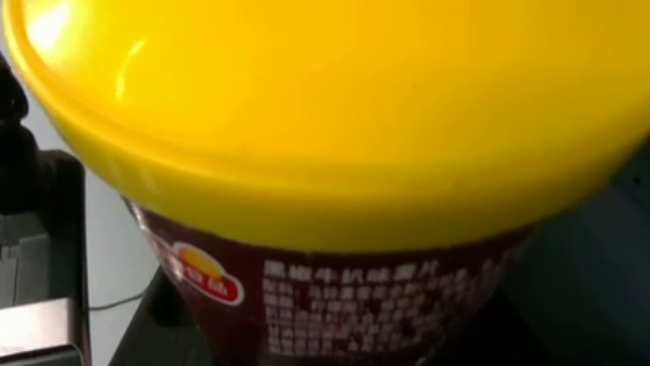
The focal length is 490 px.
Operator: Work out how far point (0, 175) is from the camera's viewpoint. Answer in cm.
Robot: 46.1 centimetres.
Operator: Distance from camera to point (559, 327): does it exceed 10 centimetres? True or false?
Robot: True.
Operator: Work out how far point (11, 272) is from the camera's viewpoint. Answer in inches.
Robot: 17.9 inches.
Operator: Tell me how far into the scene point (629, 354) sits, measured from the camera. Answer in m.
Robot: 0.297 metres.
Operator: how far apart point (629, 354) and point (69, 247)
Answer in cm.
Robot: 48.3 centimetres.
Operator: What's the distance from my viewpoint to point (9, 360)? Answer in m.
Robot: 0.403 metres.
